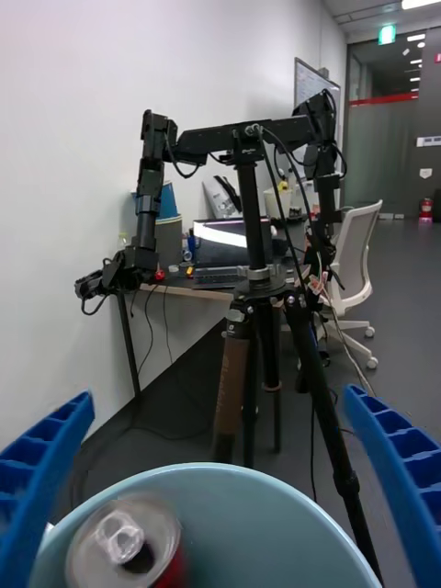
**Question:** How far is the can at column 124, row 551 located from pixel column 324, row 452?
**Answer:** Around 1.52 meters.

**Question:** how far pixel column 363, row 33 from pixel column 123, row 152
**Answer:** Around 5.51 meters.

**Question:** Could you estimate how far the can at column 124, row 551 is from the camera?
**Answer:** Around 0.19 meters.

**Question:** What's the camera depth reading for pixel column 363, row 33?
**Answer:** Around 5.25 meters.

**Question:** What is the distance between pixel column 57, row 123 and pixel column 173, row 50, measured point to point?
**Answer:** Around 0.90 meters.

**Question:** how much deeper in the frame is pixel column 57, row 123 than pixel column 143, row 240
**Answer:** Around 0.73 meters.

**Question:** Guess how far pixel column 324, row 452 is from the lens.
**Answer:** Around 1.52 meters.

